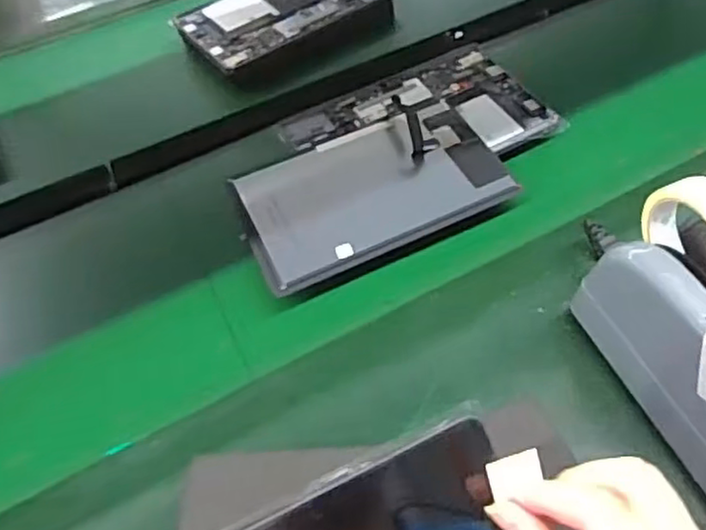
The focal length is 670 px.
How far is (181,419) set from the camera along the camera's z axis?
22.35 inches

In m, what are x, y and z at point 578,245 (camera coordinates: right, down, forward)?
(0.207, -0.018, 0.596)

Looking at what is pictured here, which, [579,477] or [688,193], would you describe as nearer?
[579,477]

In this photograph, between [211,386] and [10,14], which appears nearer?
[211,386]

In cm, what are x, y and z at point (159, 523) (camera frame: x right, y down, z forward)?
(-13.9, 18.9, 51.9)

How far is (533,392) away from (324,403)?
6.73 inches

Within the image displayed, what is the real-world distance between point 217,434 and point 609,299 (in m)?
0.320

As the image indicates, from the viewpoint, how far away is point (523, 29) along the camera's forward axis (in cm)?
84.1

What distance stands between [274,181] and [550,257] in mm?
277

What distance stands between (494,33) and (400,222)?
14.52 inches

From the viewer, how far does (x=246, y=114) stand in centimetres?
78.3

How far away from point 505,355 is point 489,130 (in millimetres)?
249

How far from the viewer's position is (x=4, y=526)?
53.3 centimetres

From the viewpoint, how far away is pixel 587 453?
19.68 inches

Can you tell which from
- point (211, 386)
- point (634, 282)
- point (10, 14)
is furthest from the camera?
point (10, 14)

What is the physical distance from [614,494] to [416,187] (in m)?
0.409

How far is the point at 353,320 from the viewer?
23.45 inches

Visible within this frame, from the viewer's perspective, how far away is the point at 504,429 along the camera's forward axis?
46.0 cm

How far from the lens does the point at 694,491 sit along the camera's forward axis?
46.5 cm

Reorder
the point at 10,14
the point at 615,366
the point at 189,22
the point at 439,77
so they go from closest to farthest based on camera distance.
the point at 615,366 → the point at 439,77 → the point at 189,22 → the point at 10,14

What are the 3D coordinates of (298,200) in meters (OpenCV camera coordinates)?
(-0.050, -0.062, 0.656)

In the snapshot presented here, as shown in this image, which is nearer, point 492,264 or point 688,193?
point 688,193

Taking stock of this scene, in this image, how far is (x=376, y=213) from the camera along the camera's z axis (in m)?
0.631
